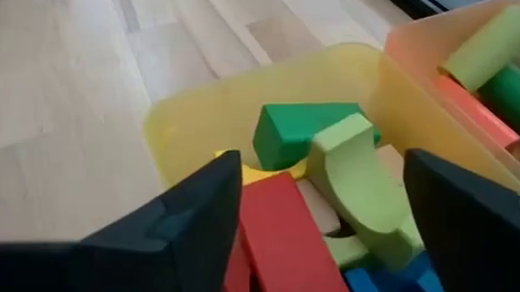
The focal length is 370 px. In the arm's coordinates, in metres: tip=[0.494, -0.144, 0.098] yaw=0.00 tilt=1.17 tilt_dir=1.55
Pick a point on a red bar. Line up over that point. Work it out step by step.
Red bar: at (286, 247)
Spot straight below the gripper: (304, 253)
Error right in the picture: about -0.007 m
Error up in the picture: about 0.002 m
Picture right, in the arm's axes = (cos(yaw), sin(yaw)) = (cos(0.00), sin(0.00)) = (1.000, 0.000)
Picture up, in the arm's axes = (-sin(yaw), cos(yaw)) = (0.000, 1.000)
Move = error right * picture right + error up * picture up = -0.007 * (1.000, 0.000) + 0.002 * (0.000, 1.000) = (-0.007, 0.002) m
Goal = tip + move = (0.494, -0.144) + (-0.007, 0.002) = (0.487, -0.142) m
Distance to move = sqrt((-0.007)^2 + 0.002^2) = 0.007 m
Lined up before moving (within 0.02 m)? 0.007 < 0.02, so yes
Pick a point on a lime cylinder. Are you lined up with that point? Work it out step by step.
Lime cylinder: at (489, 45)
Spot straight below the gripper: (304, 253)
Error right in the picture: about 0.123 m
Error up in the picture: about 0.132 m
Picture right, in the arm's axes = (cos(yaw), sin(yaw)) = (cos(0.00), sin(0.00)) = (1.000, 0.000)
Picture up, in the arm's axes = (-sin(yaw), cos(yaw)) = (0.000, 1.000)
Move = error right * picture right + error up * picture up = 0.123 * (1.000, 0.000) + 0.132 * (0.000, 1.000) = (0.123, 0.132) m
Goal = tip + move = (0.494, -0.144) + (0.123, 0.132) = (0.617, -0.012) m
Distance to move = sqrt(0.123^2 + 0.132^2) = 0.180 m
Lined up (within 0.02 m)? 0.180 >= 0.02, so no
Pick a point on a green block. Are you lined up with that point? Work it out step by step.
Green block: at (303, 127)
Spot straight below the gripper: (304, 253)
Error right in the picture: about 0.001 m
Error up in the picture: about 0.060 m
Picture right, in the arm's axes = (cos(yaw), sin(yaw)) = (cos(0.00), sin(0.00)) = (1.000, 0.000)
Picture up, in the arm's axes = (-sin(yaw), cos(yaw)) = (0.000, 1.000)
Move = error right * picture right + error up * picture up = 0.001 * (1.000, 0.000) + 0.060 * (0.000, 1.000) = (0.001, 0.060) m
Goal = tip + move = (0.494, -0.144) + (0.001, 0.060) = (0.495, -0.084) m
Distance to move = sqrt(0.001^2 + 0.060^2) = 0.060 m
Lined up (within 0.02 m)? 0.060 >= 0.02, so no
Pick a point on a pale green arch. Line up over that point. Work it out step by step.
Pale green arch: at (359, 183)
Spot straight below the gripper: (304, 253)
Error right in the picture: about 0.026 m
Error up in the picture: about 0.031 m
Picture right, in the arm's axes = (cos(yaw), sin(yaw)) = (cos(0.00), sin(0.00)) = (1.000, 0.000)
Picture up, in the arm's axes = (-sin(yaw), cos(yaw)) = (0.000, 1.000)
Move = error right * picture right + error up * picture up = 0.026 * (1.000, 0.000) + 0.031 * (0.000, 1.000) = (0.026, 0.031) m
Goal = tip + move = (0.494, -0.144) + (0.026, 0.031) = (0.520, -0.113) m
Distance to move = sqrt(0.026^2 + 0.031^2) = 0.040 m
Lined up before moving (within 0.02 m)? 0.040 >= 0.02, so no
